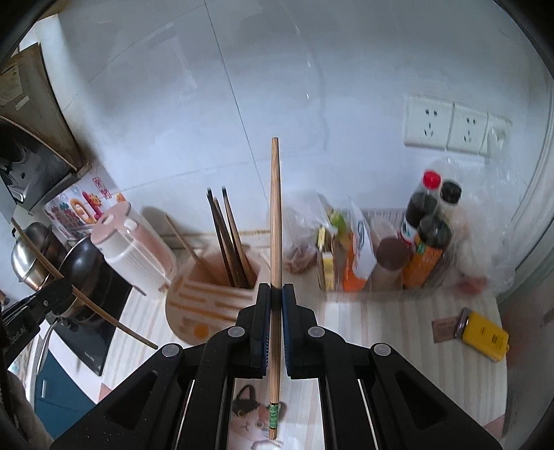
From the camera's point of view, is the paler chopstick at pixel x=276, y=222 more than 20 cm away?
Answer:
no
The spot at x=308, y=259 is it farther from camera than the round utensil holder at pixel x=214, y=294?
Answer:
yes
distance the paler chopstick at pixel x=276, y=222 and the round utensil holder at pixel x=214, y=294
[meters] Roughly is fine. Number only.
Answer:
0.16
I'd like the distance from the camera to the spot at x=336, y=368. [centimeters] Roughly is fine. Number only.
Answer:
5
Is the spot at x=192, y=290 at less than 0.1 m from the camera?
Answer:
no
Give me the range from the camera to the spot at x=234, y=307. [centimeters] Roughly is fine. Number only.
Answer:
23
